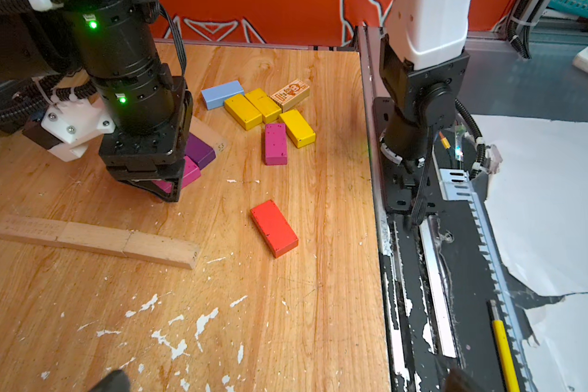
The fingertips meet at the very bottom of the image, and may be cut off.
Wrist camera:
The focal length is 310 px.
<question>How far to the side of the end effector does the printed block at <288, 94> lie (centimeters)? Use signs: + is right.</question>
<answer>0.3</answer>
<question>How far ahead, along the approach direction, is the printed block at <288, 94> from the gripper fingers (centimeters)?</question>
<answer>43.8</answer>
